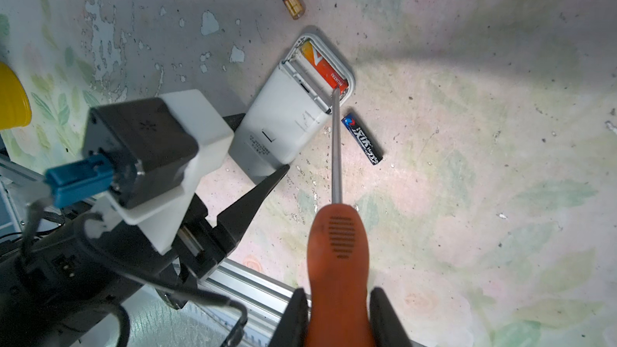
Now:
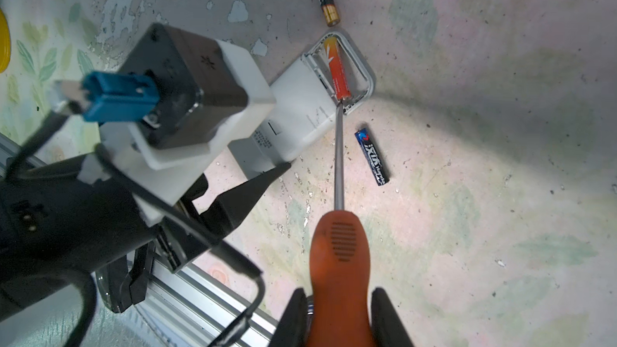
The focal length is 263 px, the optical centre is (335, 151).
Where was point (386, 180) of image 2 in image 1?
[379, 159]
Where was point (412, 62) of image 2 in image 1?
[384, 37]
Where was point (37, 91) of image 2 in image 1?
[62, 135]
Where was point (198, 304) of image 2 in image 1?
[242, 291]
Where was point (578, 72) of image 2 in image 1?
[555, 11]
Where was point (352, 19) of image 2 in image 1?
[316, 6]
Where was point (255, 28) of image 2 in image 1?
[228, 36]
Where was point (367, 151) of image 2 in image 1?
[356, 135]
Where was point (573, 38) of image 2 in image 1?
out of view
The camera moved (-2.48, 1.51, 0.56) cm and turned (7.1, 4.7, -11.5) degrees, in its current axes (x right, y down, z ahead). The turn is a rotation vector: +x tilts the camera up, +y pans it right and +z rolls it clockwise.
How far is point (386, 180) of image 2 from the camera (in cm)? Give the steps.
Same point in image 1: (379, 159)
Lens distortion: small
Corrected for the turn = (379, 159) rotated by (-7.1, -4.7, 11.5) degrees = (352, 198)
Shift in x = 352 − 386 = -34 px
Pixels from centre = 352 − 335 = 17 px
Depth = (focal length × move right − pixels from centre × move ahead) / shift = (263 × (-2.48) − 17 × 0.56) / (-34) = (-652.24 − 9.52) / (-34) = -661.76 / (-34) = 19.5 cm
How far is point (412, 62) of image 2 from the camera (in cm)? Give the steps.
Same point in image 1: (384, 37)
Lens distortion: small, but non-square pixels can throw off triangulation
Depth by eye ≈ 18.7 cm
